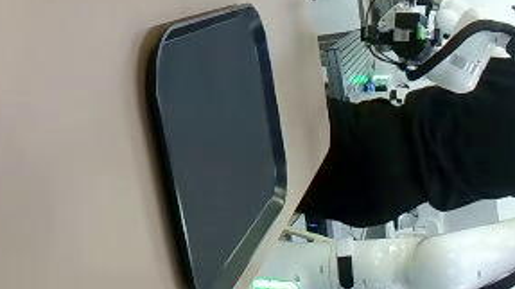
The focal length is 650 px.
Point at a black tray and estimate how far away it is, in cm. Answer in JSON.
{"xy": [214, 106], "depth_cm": 66.4}
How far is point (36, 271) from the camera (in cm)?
36.6
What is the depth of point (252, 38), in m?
0.822
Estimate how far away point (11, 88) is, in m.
0.365
